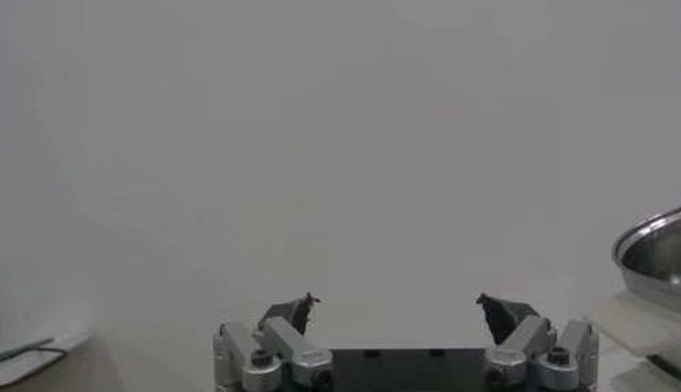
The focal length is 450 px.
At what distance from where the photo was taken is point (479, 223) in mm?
622

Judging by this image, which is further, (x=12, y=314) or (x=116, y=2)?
(x=12, y=314)

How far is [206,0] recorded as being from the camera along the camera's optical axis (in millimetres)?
610

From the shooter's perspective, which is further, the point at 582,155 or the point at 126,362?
the point at 126,362

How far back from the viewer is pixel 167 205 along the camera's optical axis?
64.9 centimetres

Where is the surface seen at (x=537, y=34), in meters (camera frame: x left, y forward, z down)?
(-0.266, 0.588, -0.217)

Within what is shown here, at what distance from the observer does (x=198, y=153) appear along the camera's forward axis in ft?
2.088

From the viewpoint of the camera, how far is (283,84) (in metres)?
0.616

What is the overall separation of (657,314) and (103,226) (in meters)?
0.666

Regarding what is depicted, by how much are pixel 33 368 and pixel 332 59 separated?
0.530 meters

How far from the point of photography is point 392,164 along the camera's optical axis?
620 millimetres

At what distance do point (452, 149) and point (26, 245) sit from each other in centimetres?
62.1

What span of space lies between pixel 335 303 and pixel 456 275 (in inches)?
7.08

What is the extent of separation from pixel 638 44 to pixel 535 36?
0.468 feet

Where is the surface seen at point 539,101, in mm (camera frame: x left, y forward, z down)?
(-274, 598, -129)

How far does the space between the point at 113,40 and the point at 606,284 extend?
768 mm

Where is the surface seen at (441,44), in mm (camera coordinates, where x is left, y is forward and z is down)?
(-136, 597, -203)

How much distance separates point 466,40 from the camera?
1.949 feet

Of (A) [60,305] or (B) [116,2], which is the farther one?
(A) [60,305]

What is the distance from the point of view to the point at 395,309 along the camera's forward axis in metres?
0.645

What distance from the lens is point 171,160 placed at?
2.102ft
